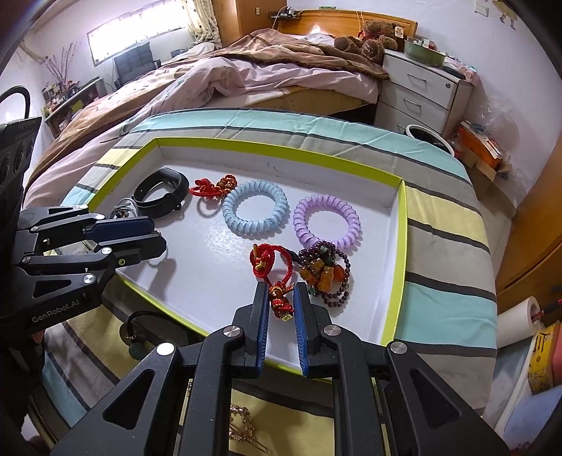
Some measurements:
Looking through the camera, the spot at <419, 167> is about 0.205 m away.
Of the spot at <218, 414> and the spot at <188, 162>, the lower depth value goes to the spot at <218, 414>.
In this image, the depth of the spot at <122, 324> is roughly 0.127 m.
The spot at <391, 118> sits 0.899 m from the camera.
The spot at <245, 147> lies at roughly 0.192 m from the camera.
